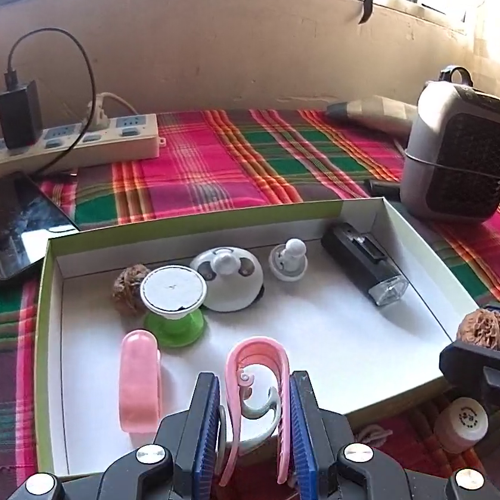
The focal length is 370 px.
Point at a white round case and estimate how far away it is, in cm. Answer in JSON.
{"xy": [227, 278], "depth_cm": 21.3}
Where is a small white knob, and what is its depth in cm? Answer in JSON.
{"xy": [289, 261], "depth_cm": 22.8}
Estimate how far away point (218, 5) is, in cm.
39.0
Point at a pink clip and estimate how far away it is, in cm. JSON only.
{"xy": [258, 397], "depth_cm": 12.1}
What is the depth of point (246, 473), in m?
0.15
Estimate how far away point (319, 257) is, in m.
0.26
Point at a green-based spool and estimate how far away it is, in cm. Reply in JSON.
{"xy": [173, 304], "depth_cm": 17.7}
